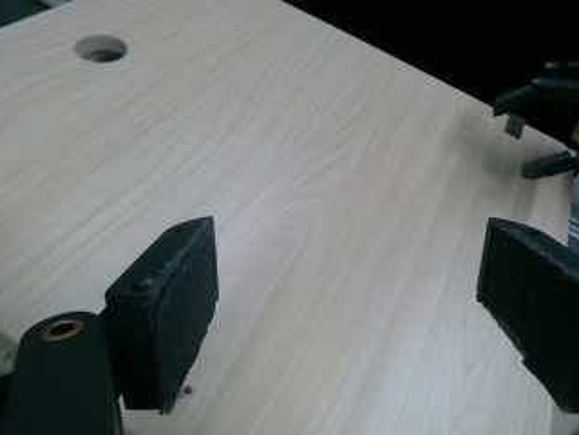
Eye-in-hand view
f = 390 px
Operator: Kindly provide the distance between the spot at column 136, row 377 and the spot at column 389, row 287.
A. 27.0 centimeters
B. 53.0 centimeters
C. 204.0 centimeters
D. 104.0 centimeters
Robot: A. 27.0 centimeters
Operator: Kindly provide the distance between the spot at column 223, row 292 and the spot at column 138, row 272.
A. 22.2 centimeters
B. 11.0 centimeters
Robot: A. 22.2 centimeters
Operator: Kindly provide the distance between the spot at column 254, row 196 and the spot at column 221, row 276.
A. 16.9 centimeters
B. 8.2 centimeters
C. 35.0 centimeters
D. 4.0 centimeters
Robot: B. 8.2 centimeters
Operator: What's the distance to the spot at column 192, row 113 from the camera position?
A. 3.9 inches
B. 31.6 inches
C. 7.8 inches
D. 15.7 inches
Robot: D. 15.7 inches
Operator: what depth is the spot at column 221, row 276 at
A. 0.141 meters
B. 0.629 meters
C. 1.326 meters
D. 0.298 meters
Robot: D. 0.298 meters
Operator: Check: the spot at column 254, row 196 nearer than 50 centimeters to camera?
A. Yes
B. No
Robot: A. Yes
